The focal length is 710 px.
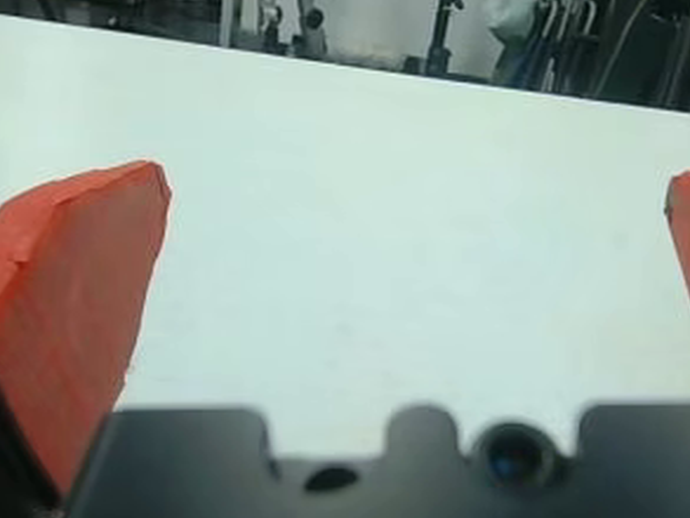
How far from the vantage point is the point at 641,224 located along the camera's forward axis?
425mm

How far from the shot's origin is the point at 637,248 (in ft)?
1.279

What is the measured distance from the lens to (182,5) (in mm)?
3411

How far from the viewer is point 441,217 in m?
0.404

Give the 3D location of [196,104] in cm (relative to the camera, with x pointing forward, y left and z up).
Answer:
(56.4, 11.4, 12.0)

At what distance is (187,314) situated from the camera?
0.284 m

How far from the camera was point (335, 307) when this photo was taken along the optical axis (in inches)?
11.77

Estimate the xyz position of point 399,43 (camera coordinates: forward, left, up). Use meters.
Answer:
(3.045, -0.236, 0.932)

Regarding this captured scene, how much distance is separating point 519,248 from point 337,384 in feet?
0.537

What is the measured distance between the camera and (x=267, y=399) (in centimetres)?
24.3

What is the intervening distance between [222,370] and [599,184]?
340 mm

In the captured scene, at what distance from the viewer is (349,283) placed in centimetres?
31.9

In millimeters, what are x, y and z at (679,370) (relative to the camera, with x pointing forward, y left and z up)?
(278, -137, -46)

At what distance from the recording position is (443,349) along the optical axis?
27.8 centimetres

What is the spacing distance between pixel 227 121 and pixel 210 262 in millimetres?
228
